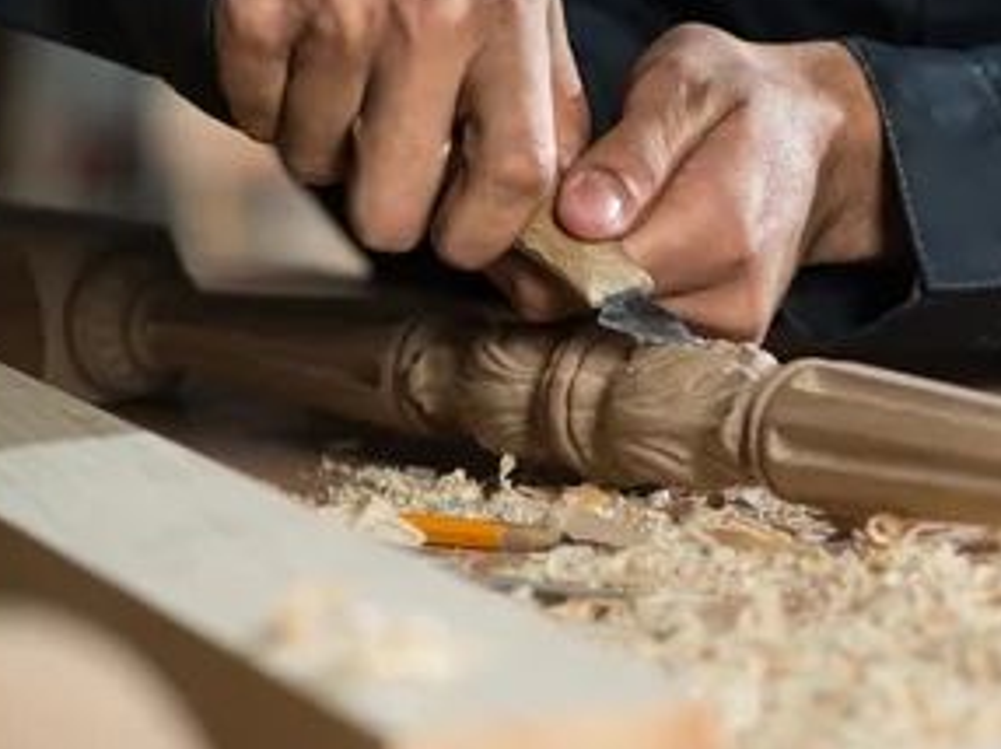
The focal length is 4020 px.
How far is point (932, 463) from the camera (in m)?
1.09
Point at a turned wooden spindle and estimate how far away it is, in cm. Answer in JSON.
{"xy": [810, 432], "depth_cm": 113.3}
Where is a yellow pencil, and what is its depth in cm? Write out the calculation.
Location: (481, 533)
Edge pixels: (404, 516), (558, 540)
Size in the image = √((558 - 404)² + (540 - 516)²) = 156 px
Actual size ≈ 4.5 cm
Distance from the camera = focal length × actual size / size in the image = 4020 × 4.5 / 156 = 116.0 cm
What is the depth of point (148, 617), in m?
0.93
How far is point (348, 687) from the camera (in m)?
0.87
